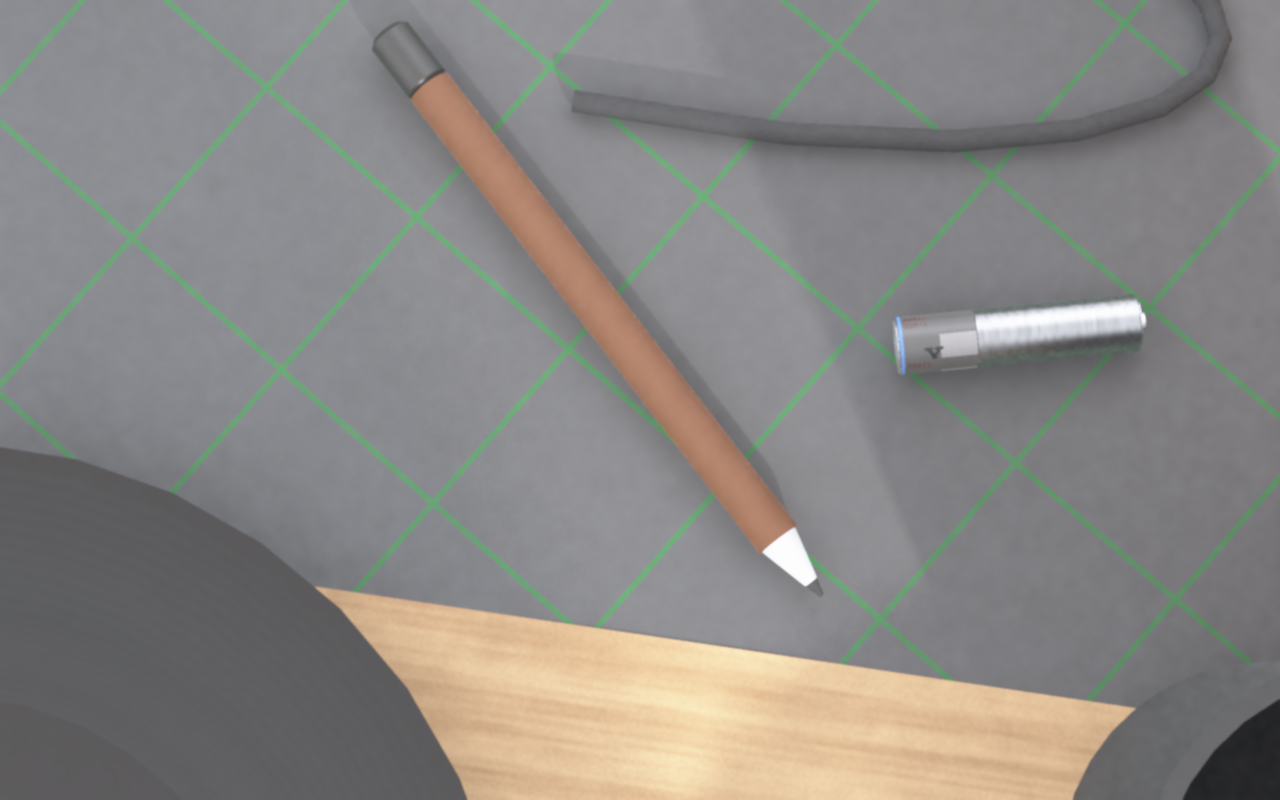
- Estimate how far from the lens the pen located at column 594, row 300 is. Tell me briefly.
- About 49.6cm from the camera.
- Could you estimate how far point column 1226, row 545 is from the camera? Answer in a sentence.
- I'd say 49.5cm.
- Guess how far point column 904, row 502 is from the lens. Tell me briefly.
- Around 49.8cm.
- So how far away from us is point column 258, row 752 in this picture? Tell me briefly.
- Close to 48.8cm.
